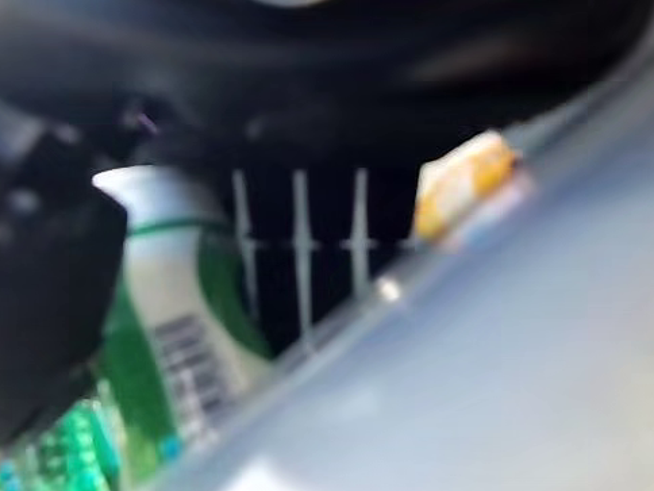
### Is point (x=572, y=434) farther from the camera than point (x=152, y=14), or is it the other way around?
Point (x=572, y=434)

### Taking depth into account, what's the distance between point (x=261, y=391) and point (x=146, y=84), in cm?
~4.9 centimeters

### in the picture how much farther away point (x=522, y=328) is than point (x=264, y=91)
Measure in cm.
~6.5 centimeters

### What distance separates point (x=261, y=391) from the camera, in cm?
~6.3 centimeters

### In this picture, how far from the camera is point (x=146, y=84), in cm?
~6.0 centimeters

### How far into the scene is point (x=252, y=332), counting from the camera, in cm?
~7.0 centimeters

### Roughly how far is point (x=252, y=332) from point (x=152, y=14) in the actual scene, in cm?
~5.0 centimeters

